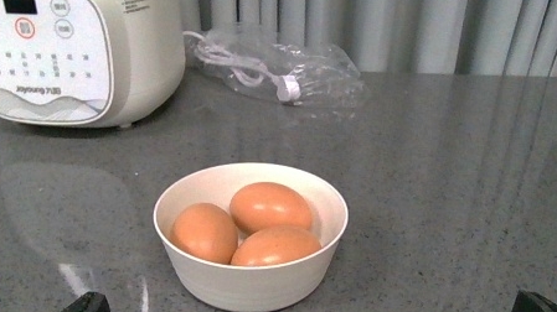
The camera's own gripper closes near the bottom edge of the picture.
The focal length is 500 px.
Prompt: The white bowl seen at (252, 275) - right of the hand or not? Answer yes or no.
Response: No.

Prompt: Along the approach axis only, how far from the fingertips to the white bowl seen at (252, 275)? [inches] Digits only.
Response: 4.9

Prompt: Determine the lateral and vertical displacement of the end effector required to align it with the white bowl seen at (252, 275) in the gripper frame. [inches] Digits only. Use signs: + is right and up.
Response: (-0.5, -3.7)

